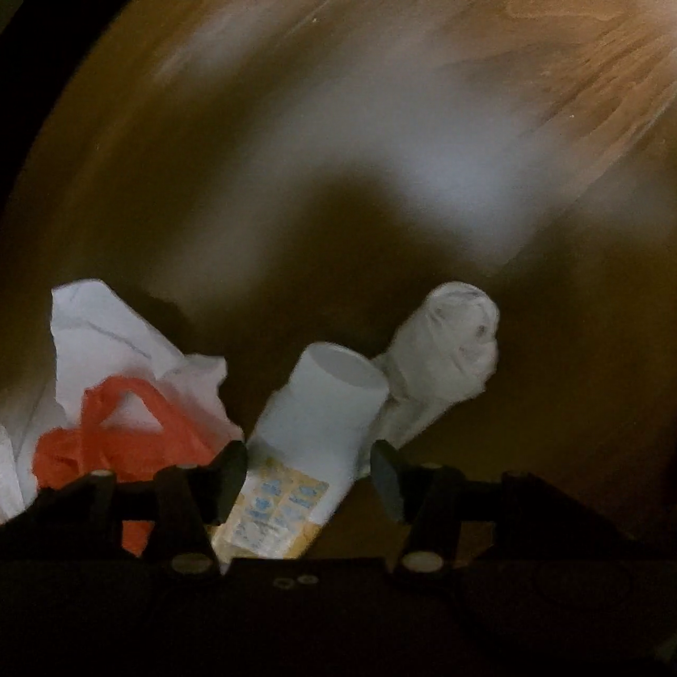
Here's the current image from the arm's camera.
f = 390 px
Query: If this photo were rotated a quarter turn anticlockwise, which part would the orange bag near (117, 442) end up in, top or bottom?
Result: bottom
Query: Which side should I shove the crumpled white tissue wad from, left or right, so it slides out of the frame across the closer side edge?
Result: left
